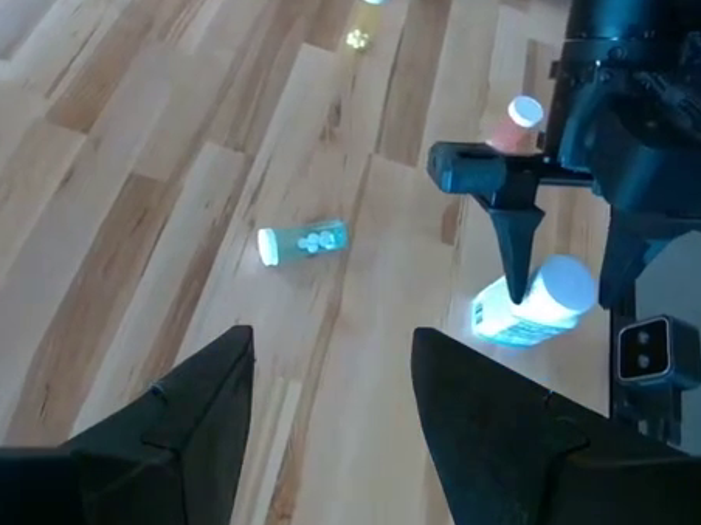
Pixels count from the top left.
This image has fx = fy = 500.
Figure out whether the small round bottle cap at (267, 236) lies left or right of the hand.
left
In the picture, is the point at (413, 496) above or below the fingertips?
Below.
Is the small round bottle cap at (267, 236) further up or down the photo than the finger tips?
Up.
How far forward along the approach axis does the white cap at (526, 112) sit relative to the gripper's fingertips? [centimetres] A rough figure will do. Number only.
32
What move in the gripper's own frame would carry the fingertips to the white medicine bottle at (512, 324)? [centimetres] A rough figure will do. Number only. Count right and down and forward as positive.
[+14, +10, +21]
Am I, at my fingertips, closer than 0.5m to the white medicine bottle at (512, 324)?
Yes.
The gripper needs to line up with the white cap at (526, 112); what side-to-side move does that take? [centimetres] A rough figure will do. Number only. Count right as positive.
+17
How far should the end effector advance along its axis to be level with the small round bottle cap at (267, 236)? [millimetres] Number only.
256
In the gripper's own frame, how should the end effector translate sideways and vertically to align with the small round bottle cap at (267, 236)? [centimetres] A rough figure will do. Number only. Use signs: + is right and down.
[-3, +5]
